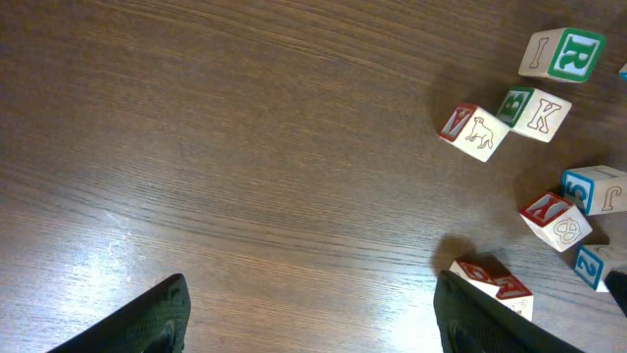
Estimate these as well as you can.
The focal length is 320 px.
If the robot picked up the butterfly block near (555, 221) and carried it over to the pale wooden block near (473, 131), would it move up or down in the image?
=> up
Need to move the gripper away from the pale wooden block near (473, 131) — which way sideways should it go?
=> left
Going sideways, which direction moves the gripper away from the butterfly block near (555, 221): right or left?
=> left
